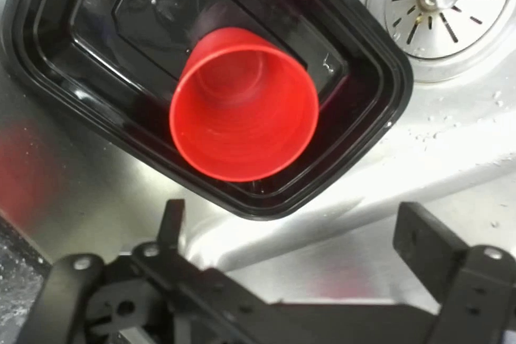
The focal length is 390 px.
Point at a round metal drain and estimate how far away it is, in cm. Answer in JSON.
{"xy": [443, 10], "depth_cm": 26.4}
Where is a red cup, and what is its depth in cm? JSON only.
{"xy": [244, 108], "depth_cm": 27.2}
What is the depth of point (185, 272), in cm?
9.9
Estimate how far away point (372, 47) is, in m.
0.226
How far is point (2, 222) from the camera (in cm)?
18.1
